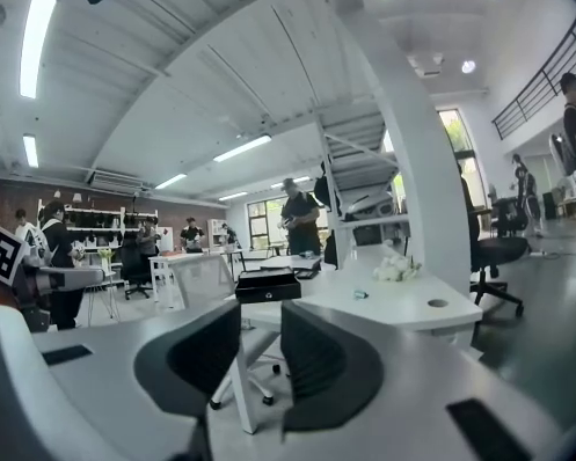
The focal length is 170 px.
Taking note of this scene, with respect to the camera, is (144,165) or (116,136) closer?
(116,136)

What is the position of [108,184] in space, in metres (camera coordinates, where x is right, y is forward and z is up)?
(-4.485, 2.909, 1.076)

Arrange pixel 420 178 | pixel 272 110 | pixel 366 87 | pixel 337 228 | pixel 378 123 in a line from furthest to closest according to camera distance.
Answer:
pixel 272 110 → pixel 366 87 → pixel 378 123 → pixel 337 228 → pixel 420 178

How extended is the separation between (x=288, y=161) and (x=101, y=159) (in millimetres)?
4574

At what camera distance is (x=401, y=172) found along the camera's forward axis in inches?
36.36

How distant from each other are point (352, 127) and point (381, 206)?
76.2cm

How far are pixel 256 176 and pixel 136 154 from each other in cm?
306.9

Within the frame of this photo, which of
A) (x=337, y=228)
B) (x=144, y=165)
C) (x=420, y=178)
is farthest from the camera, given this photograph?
(x=144, y=165)

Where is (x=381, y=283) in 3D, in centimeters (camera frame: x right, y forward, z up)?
(39.1, 69.0, -22.0)

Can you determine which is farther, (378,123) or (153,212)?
(153,212)

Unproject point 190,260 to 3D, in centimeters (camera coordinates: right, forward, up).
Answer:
(-65.9, 107.5, -21.5)

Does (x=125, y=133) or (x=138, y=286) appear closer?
(x=125, y=133)

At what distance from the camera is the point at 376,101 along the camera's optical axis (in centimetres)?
106.8

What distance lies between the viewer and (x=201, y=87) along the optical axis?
161.3 centimetres

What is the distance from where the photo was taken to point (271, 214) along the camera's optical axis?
4.893m

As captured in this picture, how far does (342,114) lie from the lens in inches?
47.74

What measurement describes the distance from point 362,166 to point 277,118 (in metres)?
2.098

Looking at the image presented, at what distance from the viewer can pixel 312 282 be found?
843mm

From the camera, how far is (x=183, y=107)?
6.070ft

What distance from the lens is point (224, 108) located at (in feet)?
6.934

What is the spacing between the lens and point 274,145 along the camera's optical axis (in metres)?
3.545

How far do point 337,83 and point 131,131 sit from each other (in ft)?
11.097

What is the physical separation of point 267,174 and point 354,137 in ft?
11.132
